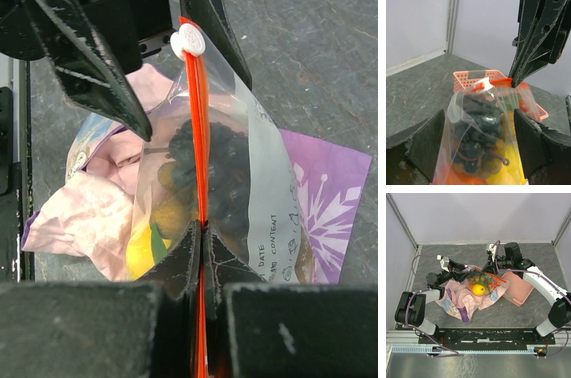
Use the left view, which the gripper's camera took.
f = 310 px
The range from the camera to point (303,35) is 48.8 cm.
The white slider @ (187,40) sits 13.4 cm from the camera.
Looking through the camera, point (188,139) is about 17.8 cm away.
